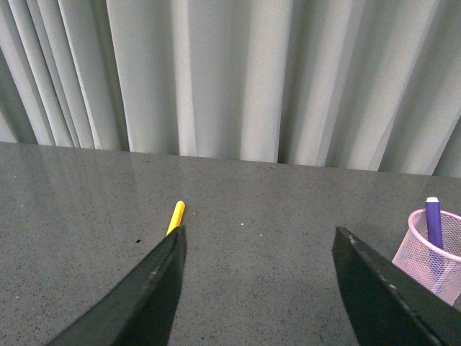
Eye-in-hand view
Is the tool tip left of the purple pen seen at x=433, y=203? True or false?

true

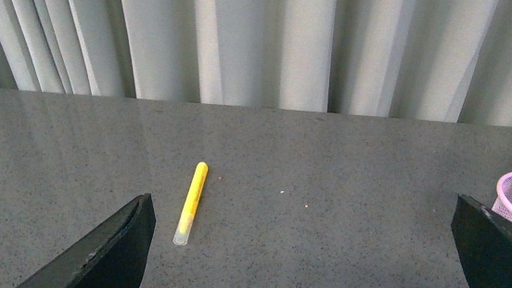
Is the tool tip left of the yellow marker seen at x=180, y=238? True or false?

false

